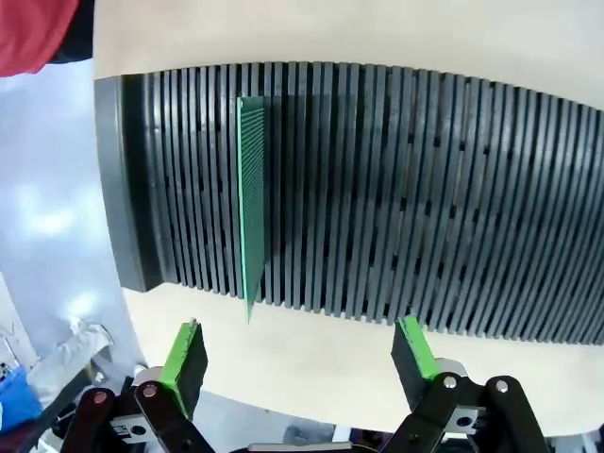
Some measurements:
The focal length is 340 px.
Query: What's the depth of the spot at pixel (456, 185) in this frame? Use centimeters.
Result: The spot at pixel (456, 185) sits about 19.9 cm away.
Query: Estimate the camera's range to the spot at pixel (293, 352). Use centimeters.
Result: Maybe 30.1 cm.
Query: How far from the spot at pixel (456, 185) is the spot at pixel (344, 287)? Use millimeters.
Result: approx 107 mm
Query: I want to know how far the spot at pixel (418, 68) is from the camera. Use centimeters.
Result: Its depth is about 19.6 cm.
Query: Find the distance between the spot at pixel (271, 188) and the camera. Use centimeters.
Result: Roughly 23.1 cm.
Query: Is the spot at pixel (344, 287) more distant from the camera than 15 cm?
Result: Yes.
